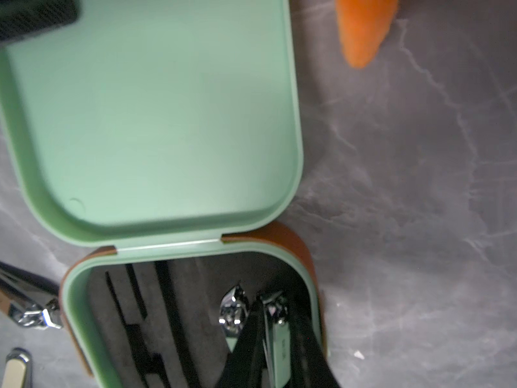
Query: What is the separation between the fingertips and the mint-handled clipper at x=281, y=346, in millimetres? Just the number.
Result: 13
